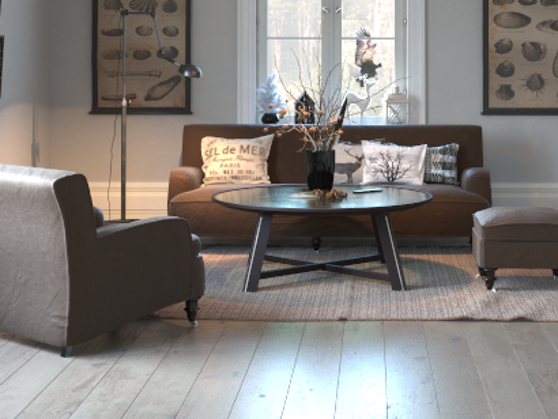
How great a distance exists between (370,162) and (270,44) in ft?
4.89

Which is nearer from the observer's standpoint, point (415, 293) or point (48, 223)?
point (48, 223)

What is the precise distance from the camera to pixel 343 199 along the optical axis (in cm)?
698

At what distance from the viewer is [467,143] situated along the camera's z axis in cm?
852

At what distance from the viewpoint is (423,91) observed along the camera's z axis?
29.8 feet

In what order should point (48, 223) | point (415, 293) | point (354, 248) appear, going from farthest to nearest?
point (354, 248) > point (415, 293) > point (48, 223)

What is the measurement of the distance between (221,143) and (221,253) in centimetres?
87

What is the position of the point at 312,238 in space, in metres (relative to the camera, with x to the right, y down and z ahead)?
(0.23, 0.19, 8.11)

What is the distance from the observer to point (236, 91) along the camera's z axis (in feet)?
30.3

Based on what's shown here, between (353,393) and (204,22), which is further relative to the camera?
(204,22)

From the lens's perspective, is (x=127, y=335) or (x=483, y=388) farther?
(x=127, y=335)

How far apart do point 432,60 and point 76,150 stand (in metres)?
2.82

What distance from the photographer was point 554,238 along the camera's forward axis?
6578 mm

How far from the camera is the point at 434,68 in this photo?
9095 millimetres

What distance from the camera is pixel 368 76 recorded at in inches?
362

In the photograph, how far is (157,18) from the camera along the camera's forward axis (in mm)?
9174

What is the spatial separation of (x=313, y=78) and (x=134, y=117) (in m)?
1.42

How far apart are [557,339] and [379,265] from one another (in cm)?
207

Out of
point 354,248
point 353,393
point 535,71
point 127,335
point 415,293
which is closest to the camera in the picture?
point 353,393

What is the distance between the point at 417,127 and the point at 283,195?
1.75 m

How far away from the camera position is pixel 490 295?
648cm

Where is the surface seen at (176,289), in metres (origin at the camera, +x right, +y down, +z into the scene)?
(-0.48, 0.37, 5.78)

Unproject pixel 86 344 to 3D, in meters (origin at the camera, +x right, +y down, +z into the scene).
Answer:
(-0.88, 0.61, 5.66)
